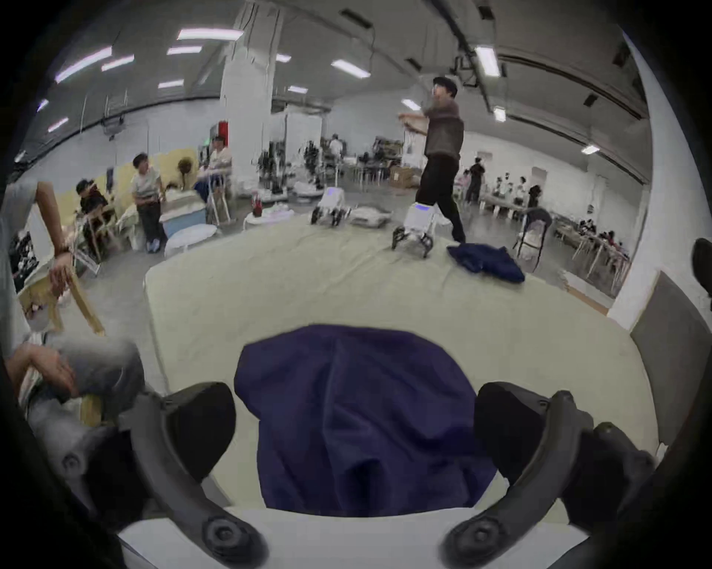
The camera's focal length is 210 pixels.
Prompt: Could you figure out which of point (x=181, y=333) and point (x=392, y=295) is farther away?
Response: Point (x=392, y=295)

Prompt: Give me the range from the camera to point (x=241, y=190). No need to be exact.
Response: About 3.48 m

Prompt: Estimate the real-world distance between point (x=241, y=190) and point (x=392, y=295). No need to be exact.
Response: About 4.20 m

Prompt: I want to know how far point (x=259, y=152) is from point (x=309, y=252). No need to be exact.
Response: About 4.10 m

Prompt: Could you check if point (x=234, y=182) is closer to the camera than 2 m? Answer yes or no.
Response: No

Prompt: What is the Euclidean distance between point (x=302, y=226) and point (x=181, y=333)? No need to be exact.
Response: About 0.73 m

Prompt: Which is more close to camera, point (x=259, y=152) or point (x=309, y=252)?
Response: Point (x=309, y=252)

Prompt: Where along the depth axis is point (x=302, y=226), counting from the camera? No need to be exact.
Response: About 0.96 m

